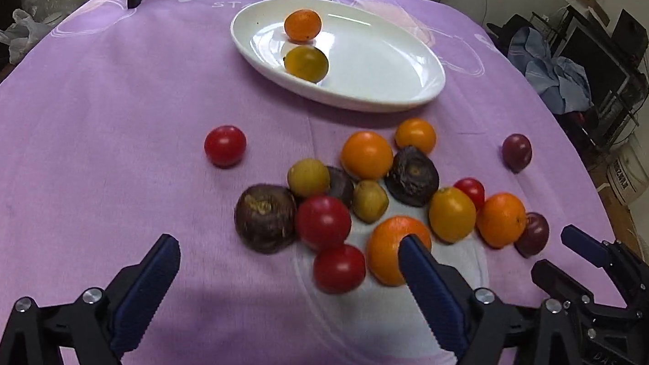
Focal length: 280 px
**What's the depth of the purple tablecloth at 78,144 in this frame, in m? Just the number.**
0.193

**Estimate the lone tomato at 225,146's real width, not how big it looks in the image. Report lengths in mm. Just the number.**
31

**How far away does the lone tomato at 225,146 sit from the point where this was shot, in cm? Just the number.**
19.2

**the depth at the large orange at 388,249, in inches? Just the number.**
5.8

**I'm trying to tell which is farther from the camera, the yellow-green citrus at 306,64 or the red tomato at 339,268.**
yellow-green citrus

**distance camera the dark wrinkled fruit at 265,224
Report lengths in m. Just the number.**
0.157

